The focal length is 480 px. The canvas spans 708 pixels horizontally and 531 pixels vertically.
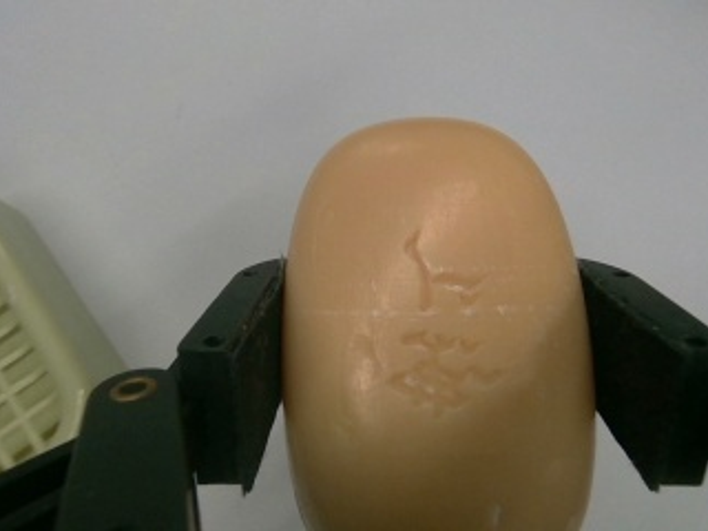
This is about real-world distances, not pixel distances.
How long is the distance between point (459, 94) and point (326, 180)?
0.14m

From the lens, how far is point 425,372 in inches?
2.78

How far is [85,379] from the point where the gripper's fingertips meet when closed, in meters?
0.10

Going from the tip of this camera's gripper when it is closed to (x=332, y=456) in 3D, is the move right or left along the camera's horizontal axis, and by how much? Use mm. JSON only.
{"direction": "left", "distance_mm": 19}

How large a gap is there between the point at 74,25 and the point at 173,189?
0.354 ft

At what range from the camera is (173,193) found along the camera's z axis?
19.3 centimetres

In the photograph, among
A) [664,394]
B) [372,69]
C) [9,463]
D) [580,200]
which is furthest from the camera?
[372,69]

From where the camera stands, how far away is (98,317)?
0.17m

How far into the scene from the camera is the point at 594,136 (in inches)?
7.80

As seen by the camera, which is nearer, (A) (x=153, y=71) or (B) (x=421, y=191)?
(B) (x=421, y=191)

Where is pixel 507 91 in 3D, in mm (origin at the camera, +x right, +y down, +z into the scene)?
(68, -77, 208)

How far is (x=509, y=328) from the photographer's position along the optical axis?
0.238ft

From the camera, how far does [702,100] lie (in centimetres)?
20.4

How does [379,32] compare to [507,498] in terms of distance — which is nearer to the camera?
[507,498]

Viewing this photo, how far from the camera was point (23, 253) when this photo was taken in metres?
0.16

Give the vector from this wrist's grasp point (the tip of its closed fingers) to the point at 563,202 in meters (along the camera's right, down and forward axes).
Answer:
(0.068, -0.033, 0.074)

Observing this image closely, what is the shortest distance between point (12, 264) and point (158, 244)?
4.6cm

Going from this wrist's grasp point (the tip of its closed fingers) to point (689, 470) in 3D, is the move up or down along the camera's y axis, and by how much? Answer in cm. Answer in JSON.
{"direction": "down", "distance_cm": 2.2}

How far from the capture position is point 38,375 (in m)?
0.15

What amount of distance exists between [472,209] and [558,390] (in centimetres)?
3.2

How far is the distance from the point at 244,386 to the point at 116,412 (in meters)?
0.02

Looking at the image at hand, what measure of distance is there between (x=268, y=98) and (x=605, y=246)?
0.496 feet

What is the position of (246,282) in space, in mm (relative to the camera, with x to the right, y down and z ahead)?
(-19, 3, 88)

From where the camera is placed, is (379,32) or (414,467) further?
(379,32)

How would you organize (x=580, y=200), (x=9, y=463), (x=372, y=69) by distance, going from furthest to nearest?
(x=372, y=69), (x=580, y=200), (x=9, y=463)

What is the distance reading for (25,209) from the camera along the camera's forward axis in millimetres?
193

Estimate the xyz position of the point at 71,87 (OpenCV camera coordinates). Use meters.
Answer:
(-0.123, -0.078, 0.216)
